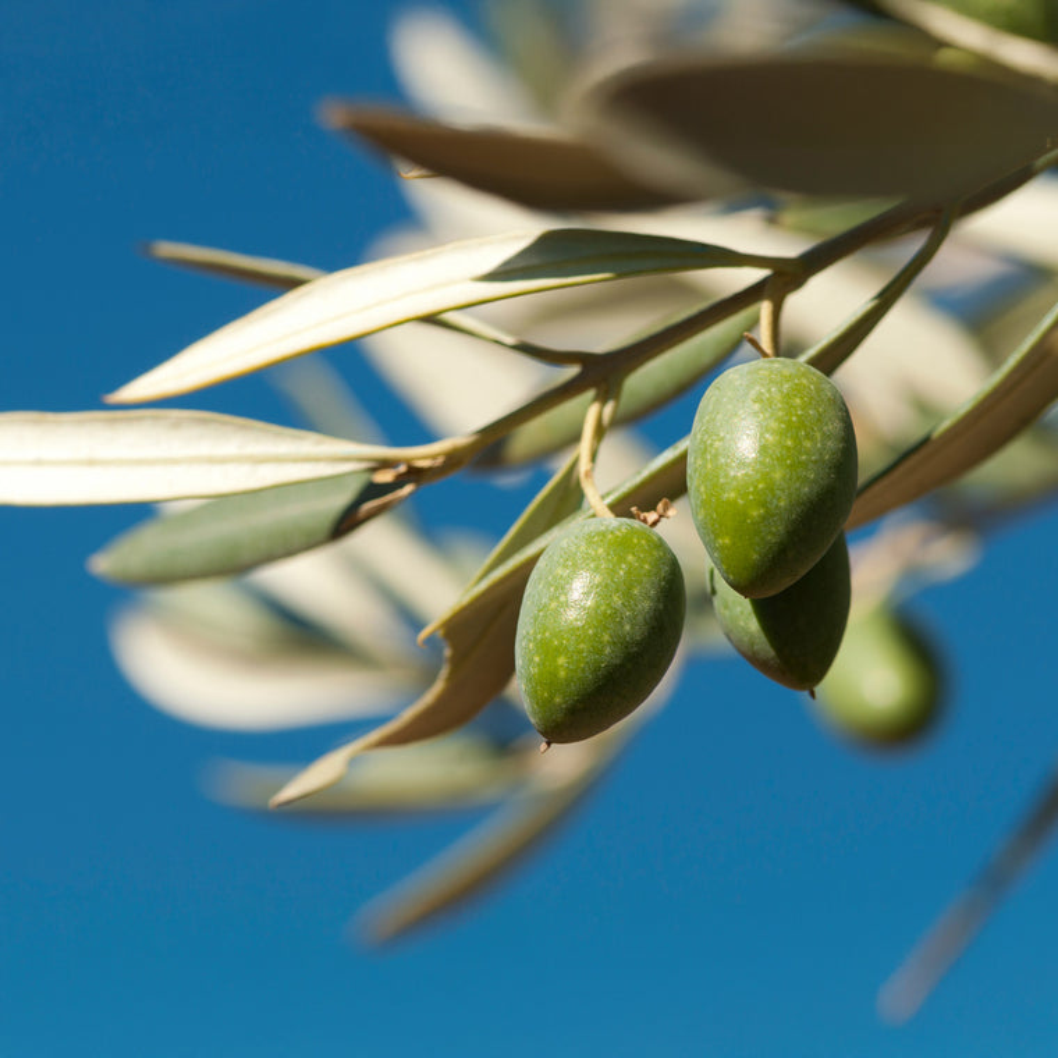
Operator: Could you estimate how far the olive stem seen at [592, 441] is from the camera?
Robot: 21.9 centimeters
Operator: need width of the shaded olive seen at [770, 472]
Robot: 1.4 centimeters
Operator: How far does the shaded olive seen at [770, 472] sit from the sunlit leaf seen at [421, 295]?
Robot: 3.9 centimeters
